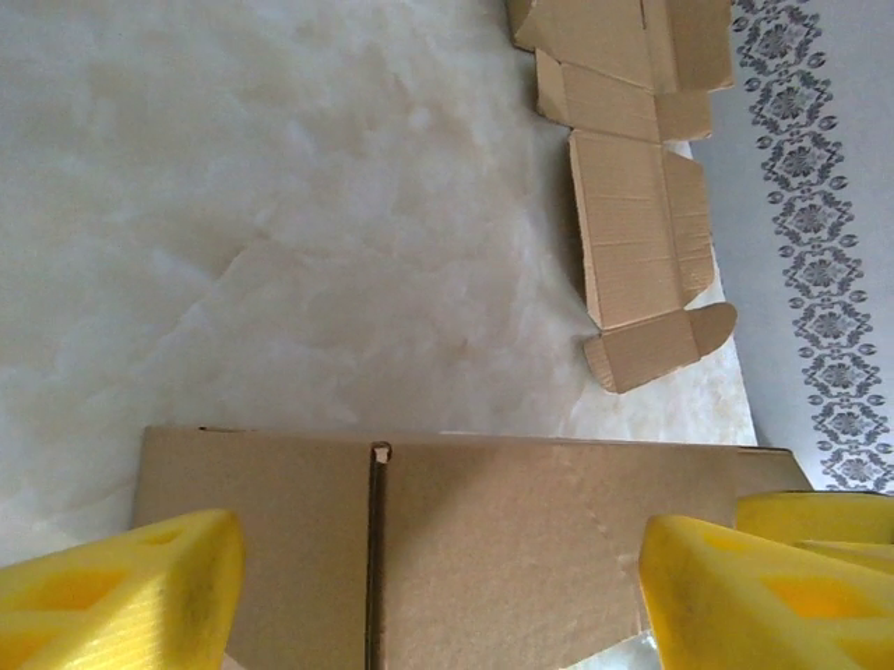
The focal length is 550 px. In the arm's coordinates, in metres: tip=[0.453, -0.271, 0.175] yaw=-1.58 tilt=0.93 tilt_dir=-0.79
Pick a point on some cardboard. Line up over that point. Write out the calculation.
Cardboard: at (489, 552)
Where the gripper would land: (383, 526)
Gap right in the image ≈ 0.026 m
Gap up in the image ≈ -0.009 m
Image right, in the arm's axes = (cos(yaw), sin(yaw)) = (cos(-1.58), sin(-1.58)) = (-0.009, -1.000)
Image up, in the arm's axes = (-sin(yaw), cos(yaw)) = (1.000, -0.009)
Move = gap right · image right + gap up · image up = 0.026 · (-0.009, -1.000) + (-0.009) · (1.000, -0.009) = (-0.009, -0.026) m
New position = tip + move = (0.453, -0.271) + (-0.009, -0.026) = (0.444, -0.297) m
Distance to move = √((-0.009)² + (-0.026)²) = 0.028 m
Lined up before moving (within 0.02 m)? 0.028 ≥ 0.02, so no
